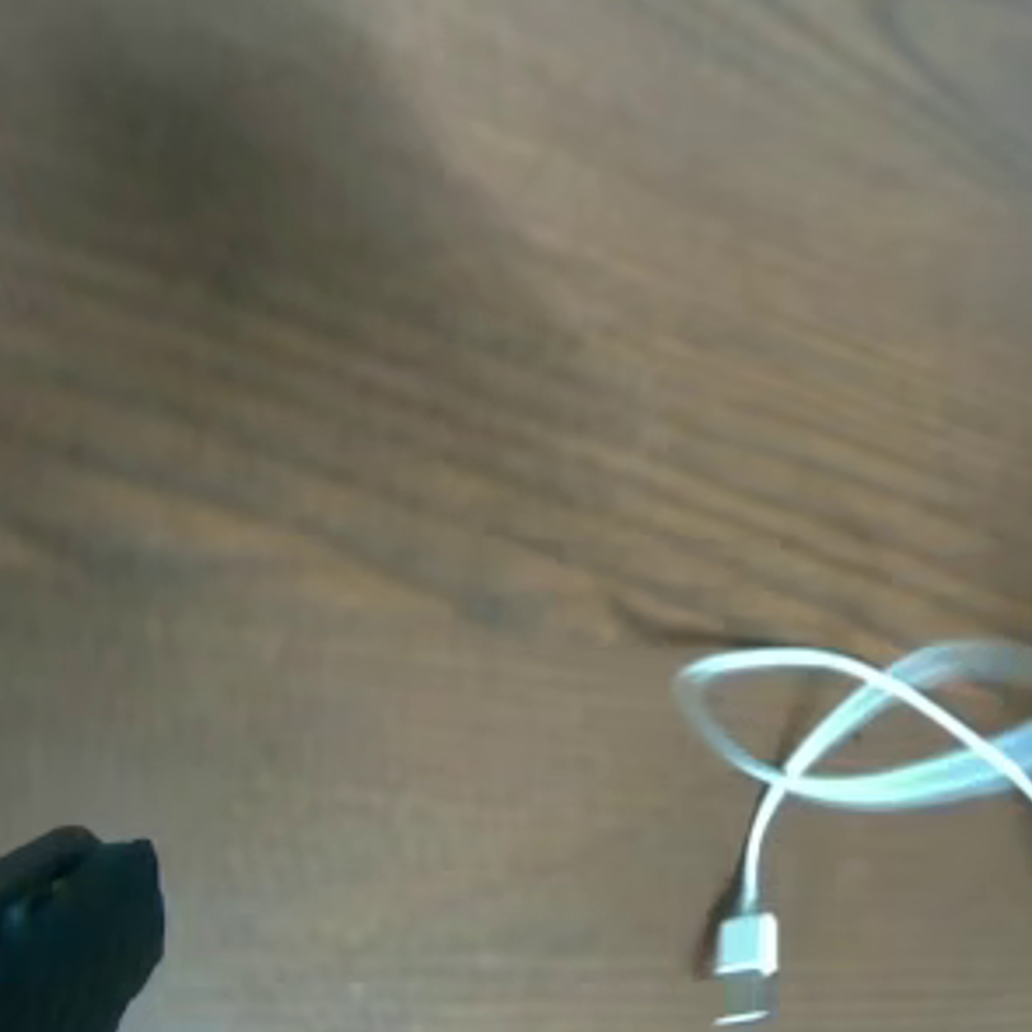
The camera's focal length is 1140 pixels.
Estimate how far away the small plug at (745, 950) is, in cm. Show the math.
Real size ≈ 2.9 cm
Edge pixels: (745, 911), (745, 1023)
Apparent size = 1023 − 911 = 112 px
Depth = focal length × real size / apparent size = 1140 × 2.9 / 112 = 29.5 cm
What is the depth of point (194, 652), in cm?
24.4
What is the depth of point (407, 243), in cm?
29.1
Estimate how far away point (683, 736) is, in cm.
30.5
